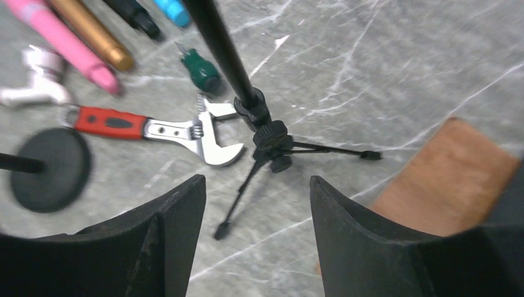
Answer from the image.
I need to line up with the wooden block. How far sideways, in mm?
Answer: Right 180 millimeters
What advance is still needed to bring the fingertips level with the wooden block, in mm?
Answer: Roughly 53 millimeters
